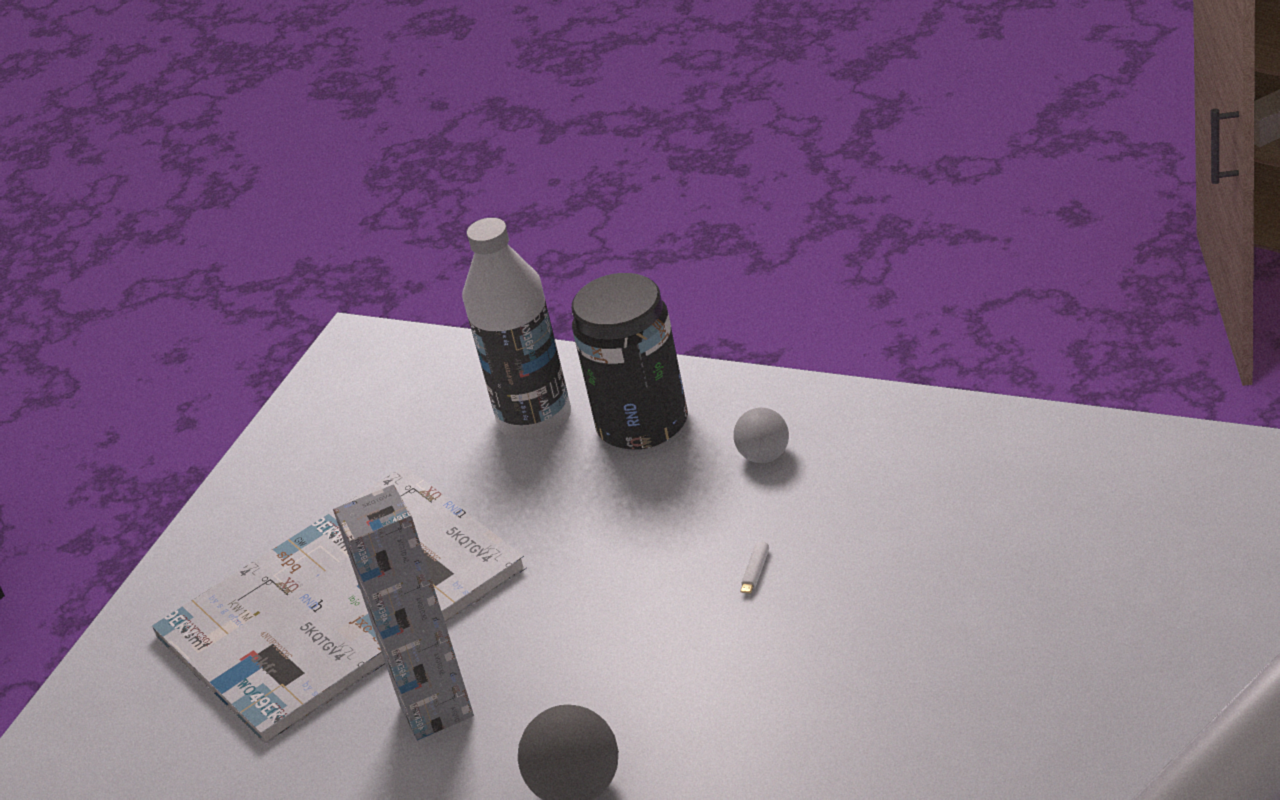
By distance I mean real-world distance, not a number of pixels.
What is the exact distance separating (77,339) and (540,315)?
214.0 cm

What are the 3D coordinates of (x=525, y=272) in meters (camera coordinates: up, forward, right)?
(0.098, 1.701, -0.088)

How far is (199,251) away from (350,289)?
33.9 centimetres

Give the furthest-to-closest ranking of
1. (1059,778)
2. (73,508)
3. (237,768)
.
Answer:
(73,508), (237,768), (1059,778)

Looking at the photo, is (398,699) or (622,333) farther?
(622,333)

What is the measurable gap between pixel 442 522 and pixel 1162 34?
8.238 ft

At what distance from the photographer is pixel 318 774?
1525 millimetres

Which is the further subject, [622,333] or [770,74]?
[770,74]

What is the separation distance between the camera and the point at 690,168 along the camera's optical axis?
12.357 ft

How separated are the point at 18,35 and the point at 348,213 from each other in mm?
1176

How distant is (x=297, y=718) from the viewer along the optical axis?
1.567 meters

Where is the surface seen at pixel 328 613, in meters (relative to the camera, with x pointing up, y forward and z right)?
(-0.158, 1.632, -0.231)

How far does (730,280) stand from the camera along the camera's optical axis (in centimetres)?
349.3

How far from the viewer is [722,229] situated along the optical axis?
3608 mm

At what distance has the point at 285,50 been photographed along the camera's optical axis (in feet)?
14.258

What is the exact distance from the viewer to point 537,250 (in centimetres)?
365.1

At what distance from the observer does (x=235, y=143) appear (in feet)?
13.433
